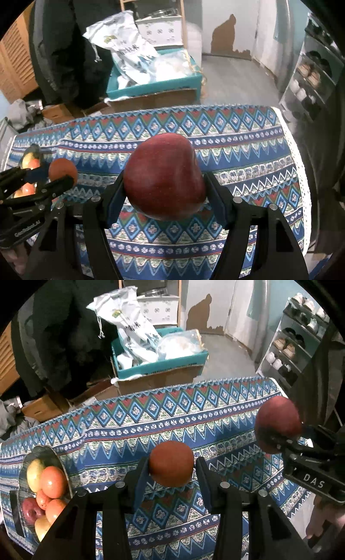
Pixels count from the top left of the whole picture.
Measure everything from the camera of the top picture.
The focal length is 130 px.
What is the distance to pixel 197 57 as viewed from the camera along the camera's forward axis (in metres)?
0.909

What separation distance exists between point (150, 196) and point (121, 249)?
18.1cm

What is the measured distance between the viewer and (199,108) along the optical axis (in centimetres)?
28.7

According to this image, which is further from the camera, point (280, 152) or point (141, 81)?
point (141, 81)

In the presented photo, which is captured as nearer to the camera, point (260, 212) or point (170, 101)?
point (260, 212)

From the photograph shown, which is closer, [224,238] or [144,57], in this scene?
[224,238]

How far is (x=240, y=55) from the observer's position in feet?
3.989

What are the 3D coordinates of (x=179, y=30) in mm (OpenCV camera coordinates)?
(61, -522, 477)

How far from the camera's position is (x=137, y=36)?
43.3 centimetres

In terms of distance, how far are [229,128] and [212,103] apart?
25.60 inches

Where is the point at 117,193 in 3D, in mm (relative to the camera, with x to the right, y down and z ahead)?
(-35, 39, 85)

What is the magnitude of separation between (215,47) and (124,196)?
1653 millimetres

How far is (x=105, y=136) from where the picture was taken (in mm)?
287

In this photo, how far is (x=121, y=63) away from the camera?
43.2 centimetres

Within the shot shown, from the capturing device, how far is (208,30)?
40.15 inches

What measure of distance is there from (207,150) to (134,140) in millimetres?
155

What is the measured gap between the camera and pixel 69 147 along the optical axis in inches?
10.44
